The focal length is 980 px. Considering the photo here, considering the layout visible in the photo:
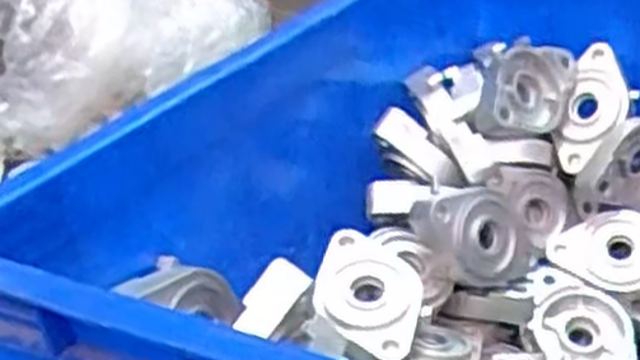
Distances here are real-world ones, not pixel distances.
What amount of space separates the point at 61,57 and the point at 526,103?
0.69 metres

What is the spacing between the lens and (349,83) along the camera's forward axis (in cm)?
67.5

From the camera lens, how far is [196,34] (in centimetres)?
129.0

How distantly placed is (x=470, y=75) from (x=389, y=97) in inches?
3.34

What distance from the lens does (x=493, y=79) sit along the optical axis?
2.276 ft

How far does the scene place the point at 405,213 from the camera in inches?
25.85

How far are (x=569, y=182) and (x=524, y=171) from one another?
0.04 meters

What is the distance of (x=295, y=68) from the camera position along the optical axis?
667mm

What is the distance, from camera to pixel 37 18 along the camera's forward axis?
1322 millimetres

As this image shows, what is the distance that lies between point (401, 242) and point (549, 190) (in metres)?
0.14

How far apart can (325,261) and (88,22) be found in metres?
0.80

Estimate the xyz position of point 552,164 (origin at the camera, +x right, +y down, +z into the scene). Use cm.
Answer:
(17.4, -1.2, 72.0)

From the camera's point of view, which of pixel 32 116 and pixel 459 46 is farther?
pixel 32 116

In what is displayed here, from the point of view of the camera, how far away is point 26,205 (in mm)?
465

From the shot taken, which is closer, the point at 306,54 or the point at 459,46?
the point at 306,54

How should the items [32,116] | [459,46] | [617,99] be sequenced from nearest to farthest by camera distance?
[617,99] → [459,46] → [32,116]

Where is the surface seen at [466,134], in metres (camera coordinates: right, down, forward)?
(0.098, -0.031, 0.650)

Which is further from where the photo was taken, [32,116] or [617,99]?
[32,116]

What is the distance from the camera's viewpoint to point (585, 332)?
0.66m

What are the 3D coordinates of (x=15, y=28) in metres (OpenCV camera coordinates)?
(-0.387, -0.194, 1.323)

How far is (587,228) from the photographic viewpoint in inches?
27.53

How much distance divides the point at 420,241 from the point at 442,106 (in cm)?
9.5

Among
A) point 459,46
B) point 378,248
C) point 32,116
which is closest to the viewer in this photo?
point 378,248
